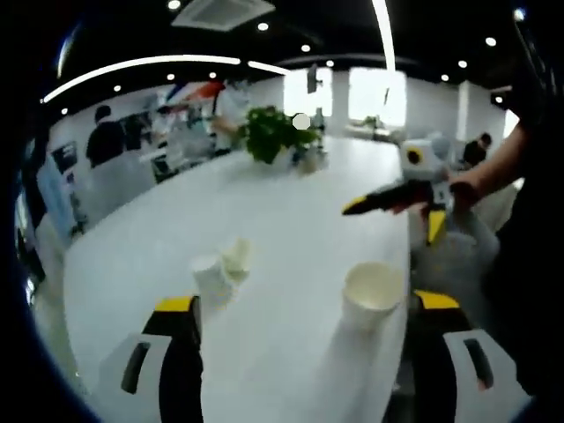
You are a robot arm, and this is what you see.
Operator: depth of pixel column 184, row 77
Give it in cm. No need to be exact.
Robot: It's about 328 centimeters away.
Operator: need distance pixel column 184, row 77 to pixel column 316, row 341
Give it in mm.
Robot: My estimate is 5941 millimeters.
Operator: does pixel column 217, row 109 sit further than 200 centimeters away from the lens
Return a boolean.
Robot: False
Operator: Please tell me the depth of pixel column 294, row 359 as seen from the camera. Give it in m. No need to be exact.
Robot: Around 0.20 meters.
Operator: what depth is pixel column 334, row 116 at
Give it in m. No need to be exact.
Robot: About 4.59 meters from the camera.
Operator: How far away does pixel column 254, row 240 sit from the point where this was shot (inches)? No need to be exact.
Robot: Its depth is about 17 inches.
